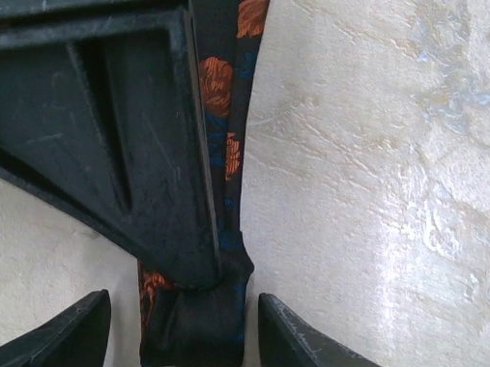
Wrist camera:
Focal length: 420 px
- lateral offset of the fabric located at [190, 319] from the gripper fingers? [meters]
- 0.003 m to the right
